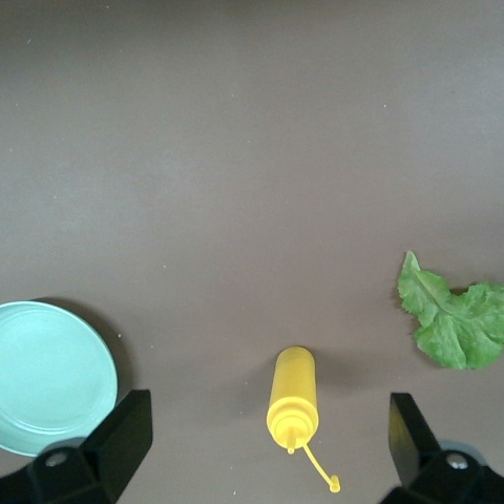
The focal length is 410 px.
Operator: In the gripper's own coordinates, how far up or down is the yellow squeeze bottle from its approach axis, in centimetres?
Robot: Down by 10.4cm.
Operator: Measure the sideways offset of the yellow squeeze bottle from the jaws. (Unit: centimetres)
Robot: Right by 0.5cm.
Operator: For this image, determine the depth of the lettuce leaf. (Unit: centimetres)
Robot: 48.8cm.
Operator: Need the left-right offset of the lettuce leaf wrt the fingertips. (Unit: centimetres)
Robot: Right by 21.2cm.
